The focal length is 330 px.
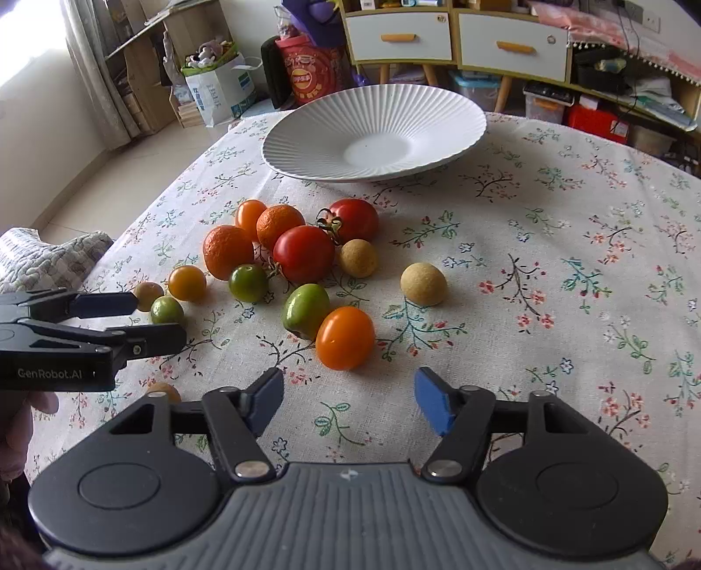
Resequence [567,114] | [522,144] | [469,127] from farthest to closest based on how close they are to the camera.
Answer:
[567,114]
[522,144]
[469,127]

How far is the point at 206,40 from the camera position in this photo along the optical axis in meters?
1.203

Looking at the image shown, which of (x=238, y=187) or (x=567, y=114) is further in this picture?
(x=567, y=114)

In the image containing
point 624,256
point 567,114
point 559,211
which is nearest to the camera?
point 624,256

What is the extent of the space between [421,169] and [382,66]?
1.090 m

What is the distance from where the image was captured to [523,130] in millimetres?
288

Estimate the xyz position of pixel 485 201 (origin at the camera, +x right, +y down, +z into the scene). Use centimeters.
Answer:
(10.7, -7.5, 23.1)

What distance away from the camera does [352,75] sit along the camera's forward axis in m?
1.140

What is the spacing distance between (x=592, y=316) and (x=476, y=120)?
0.633 feet

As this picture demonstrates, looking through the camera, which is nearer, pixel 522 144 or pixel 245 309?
pixel 245 309

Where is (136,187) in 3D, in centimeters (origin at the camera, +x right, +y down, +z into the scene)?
(-96.7, -50.9, 120.6)

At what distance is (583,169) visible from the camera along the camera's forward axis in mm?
245

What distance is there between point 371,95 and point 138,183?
4.535ft

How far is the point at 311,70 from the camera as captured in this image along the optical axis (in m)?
1.085

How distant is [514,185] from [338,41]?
1.181 meters

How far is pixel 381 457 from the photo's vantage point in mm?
145

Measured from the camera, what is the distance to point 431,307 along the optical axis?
18.9cm

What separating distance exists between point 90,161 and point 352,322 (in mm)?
2421

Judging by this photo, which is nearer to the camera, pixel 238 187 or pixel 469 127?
pixel 469 127

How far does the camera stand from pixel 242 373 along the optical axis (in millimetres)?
190

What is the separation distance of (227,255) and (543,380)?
21.2 cm

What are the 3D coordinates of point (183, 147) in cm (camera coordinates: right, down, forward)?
(-80.8, -73.9, 133.5)

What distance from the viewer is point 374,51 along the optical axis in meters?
0.902
